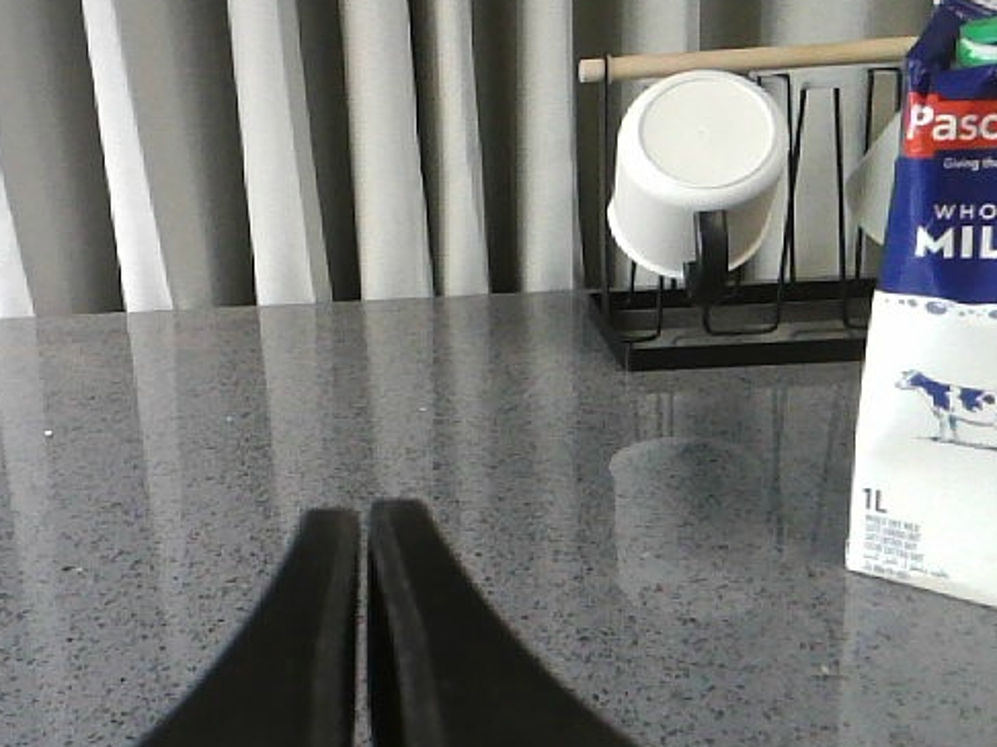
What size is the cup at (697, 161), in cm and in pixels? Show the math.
Actual size ≈ 11.8 cm
Edge pixels: (668, 276), (720, 73)
Size in pixels = √((720 - 668)² + (276 - 73)²) = 210 px
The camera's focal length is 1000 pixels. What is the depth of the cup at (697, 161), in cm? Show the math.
Depth = focal length · actual size / size in pixels = 1000 · 11.8 / 210 = 56.2 cm
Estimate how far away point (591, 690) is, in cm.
32.1
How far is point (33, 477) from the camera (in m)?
0.510
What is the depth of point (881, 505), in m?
0.361
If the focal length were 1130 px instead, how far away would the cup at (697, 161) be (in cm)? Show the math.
Depth = focal length · actual size / size in pixels = 1130 · 11.8 / 210 = 63.5 cm
